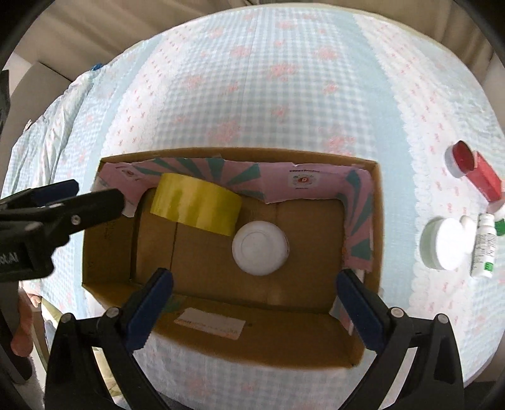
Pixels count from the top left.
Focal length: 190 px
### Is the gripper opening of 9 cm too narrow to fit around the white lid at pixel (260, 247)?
nope

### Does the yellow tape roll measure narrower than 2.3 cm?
nope

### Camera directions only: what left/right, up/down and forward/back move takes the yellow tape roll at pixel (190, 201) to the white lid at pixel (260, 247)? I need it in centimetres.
right 6.2 cm, down 4.2 cm, forward 1.2 cm

